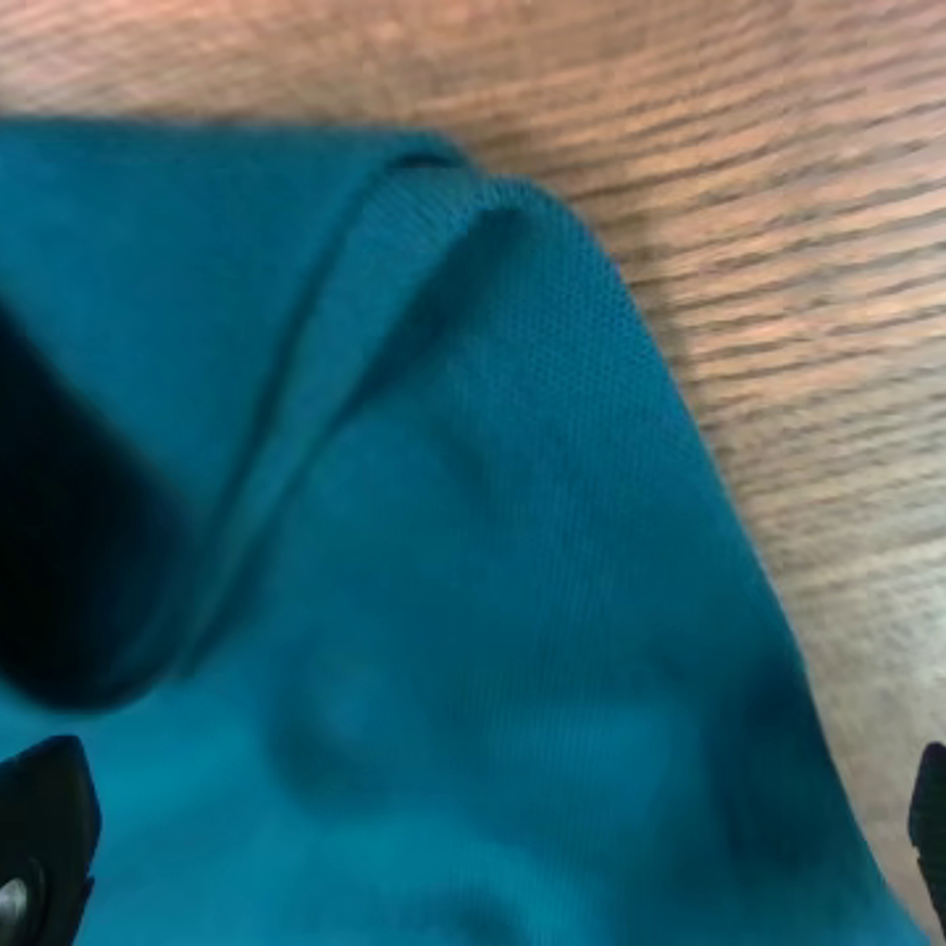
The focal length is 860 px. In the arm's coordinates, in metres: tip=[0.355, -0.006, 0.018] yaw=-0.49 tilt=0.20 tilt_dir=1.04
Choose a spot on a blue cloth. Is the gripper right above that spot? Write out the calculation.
Blue cloth: at (371, 605)
Going straight down, the gripper lands at: (521, 662)
Error right in the image: about -0.022 m
Error up in the image: about 0.009 m
Image right, in the arm's axes = (cos(yaw), sin(yaw)) = (cos(-0.49), sin(-0.49)) = (0.882, -0.471)
Image up, in the arm's axes = (-sin(yaw), cos(yaw)) = (0.471, 0.882)
Move = error right * image right + error up * image up = -0.022 * (0.882, -0.471) + 0.009 * (0.471, 0.882) = (-0.015, 0.018) m
New position = tip + move = (0.355, -0.006) + (-0.015, 0.018) = (0.340, 0.012) m
Distance to move = sqrt((-0.015)^2 + 0.018^2) = 0.023 m
Lined up (within 0.02 m)? 0.023 >= 0.02, so no
